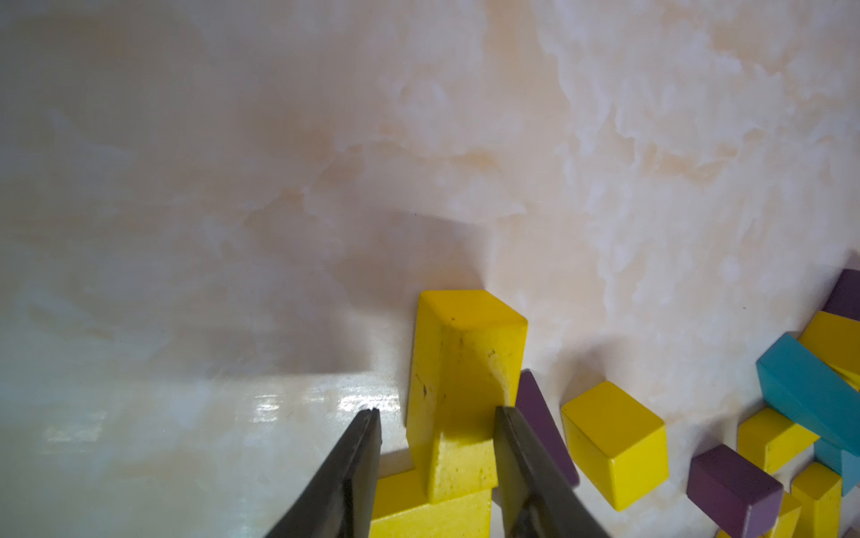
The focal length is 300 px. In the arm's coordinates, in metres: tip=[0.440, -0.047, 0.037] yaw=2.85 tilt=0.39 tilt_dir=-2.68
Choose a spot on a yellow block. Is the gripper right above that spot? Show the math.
Yellow block: pixel (464, 373)
Spot straight below the gripper: (433, 427)
Gap right in the picture ≈ 0.009 m
Gap up in the picture ≈ 0.018 m
Picture right, in the arm's axes = (cos(yaw), sin(yaw)) = (cos(2.85), sin(2.85)) = (-0.958, 0.287)
Picture up, in the arm's axes = (-sin(yaw), cos(yaw)) = (-0.287, -0.958)
Move = gap right · picture right + gap up · picture up = 0.009 · (-0.958, 0.287) + 0.018 · (-0.287, -0.958) = (-0.014, -0.015) m
New position = tip + move = (0.440, -0.047) + (-0.014, -0.015) = (0.426, -0.062) m
Distance to move = √((-0.014)² + (-0.015)²) = 0.021 m
Lined up (within 0.02 m)? 0.021 ≥ 0.02, so no
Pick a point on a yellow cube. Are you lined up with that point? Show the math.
Yellow cube: pixel (614, 442)
Spot straight below the gripper: (433, 427)
Gap right in the picture ≈ 0.078 m
Gap up in the picture ≈ -0.026 m
Picture right, in the arm's axes = (cos(yaw), sin(yaw)) = (cos(2.85), sin(2.85)) = (-0.958, 0.287)
Picture up, in the arm's axes = (-sin(yaw), cos(yaw)) = (-0.287, -0.958)
Move = gap right · picture right + gap up · picture up = 0.078 · (-0.958, 0.287) + (-0.026) · (-0.287, -0.958) = (-0.067, 0.047) m
New position = tip + move = (0.440, -0.047) + (-0.067, 0.047) = (0.373, 0.000) m
Distance to move = √((-0.067)² + 0.047²) = 0.082 m
Lined up (within 0.02 m)? 0.082 ≥ 0.02, so no
